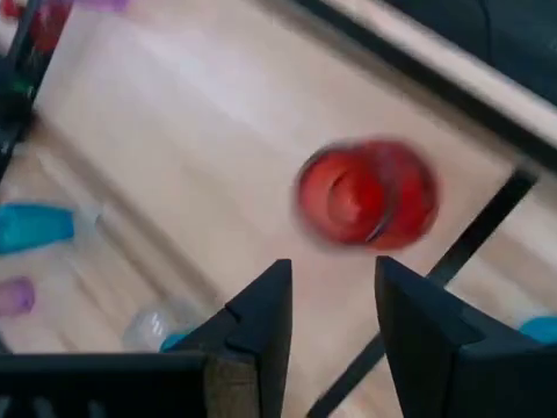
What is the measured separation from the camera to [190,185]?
1.025 ft

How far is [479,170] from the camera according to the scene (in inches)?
8.51

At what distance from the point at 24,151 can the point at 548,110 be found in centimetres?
73.7

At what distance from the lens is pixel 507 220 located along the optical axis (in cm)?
33.4

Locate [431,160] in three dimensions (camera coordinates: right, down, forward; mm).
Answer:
(95, -30, 229)

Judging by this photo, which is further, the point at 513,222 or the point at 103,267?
the point at 103,267

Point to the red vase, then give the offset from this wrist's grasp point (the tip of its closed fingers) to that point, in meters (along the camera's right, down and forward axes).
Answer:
[367, 196], offset (0.021, -0.024, 0.049)

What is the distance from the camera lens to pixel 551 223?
31.9 cm

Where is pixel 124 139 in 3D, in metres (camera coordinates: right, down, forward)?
(-0.137, -0.062, 0.343)

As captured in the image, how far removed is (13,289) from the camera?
2.072ft

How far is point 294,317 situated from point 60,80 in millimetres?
321

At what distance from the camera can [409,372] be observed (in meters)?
0.078

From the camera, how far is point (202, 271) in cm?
31.1

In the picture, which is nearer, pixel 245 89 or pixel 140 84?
pixel 245 89

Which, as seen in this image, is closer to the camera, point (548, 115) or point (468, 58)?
point (548, 115)

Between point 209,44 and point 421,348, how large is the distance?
289 mm

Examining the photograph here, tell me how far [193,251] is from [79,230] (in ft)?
1.203

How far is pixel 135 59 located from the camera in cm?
33.5
